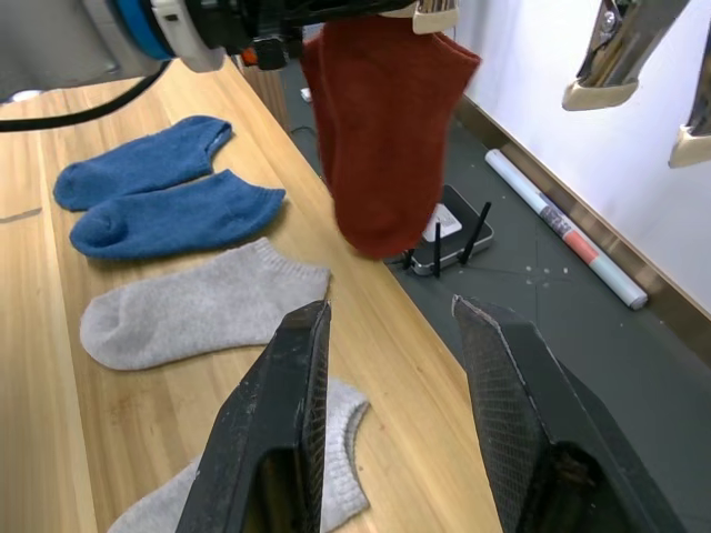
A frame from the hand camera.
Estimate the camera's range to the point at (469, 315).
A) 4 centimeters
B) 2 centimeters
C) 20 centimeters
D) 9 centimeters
D
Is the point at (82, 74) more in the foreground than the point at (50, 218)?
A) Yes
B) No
A
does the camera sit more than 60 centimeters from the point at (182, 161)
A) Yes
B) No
B
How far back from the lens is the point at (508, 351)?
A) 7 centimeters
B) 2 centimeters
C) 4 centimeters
A
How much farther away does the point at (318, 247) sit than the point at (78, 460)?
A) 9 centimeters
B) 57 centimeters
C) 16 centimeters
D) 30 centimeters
A
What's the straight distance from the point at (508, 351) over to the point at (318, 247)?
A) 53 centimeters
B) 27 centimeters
B
